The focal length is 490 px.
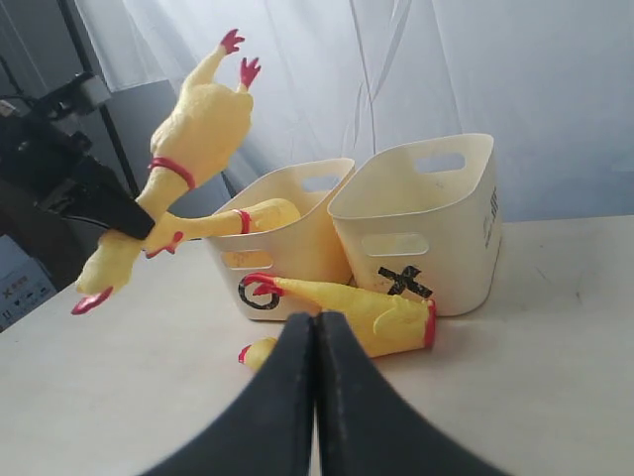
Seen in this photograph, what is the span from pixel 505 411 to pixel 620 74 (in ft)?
1.662

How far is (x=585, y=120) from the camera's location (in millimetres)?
723

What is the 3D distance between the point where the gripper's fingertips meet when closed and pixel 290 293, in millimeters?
439

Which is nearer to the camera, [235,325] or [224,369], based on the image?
[224,369]

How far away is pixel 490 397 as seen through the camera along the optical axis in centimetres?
44.4

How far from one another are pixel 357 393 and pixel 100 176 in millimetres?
394

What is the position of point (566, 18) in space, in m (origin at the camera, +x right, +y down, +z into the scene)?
(0.343, -0.272, 0.673)

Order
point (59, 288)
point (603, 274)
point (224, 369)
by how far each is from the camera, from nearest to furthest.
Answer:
point (603, 274), point (224, 369), point (59, 288)

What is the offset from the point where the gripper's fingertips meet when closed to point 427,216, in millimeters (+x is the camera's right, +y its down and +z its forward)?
(113, -34, 379)

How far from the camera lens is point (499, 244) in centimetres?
65.7

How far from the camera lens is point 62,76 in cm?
158.8

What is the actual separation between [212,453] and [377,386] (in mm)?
30

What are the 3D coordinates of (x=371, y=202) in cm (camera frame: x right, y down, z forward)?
(8.1, -2.1, 69.4)

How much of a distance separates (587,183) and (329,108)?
1.496 feet

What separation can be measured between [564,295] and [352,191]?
277mm

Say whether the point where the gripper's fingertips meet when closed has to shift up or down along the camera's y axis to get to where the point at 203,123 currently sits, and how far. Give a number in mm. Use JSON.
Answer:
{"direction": "up", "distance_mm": 127}

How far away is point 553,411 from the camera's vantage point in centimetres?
41.1

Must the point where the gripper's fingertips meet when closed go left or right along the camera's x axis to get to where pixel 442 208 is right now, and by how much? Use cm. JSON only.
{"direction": "right", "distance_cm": 12.7}

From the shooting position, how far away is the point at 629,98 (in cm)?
68.2

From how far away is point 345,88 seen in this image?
0.890m

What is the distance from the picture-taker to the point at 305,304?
61.8 centimetres

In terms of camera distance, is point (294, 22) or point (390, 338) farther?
point (294, 22)

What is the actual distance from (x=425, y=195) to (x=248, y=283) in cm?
30.8

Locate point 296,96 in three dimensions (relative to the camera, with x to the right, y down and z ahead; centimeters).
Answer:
(-3.7, -23.6, 95.4)

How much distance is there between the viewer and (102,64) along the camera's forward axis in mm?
1212

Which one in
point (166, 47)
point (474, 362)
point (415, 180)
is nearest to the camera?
point (474, 362)

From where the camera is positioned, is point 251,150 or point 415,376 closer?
point 415,376
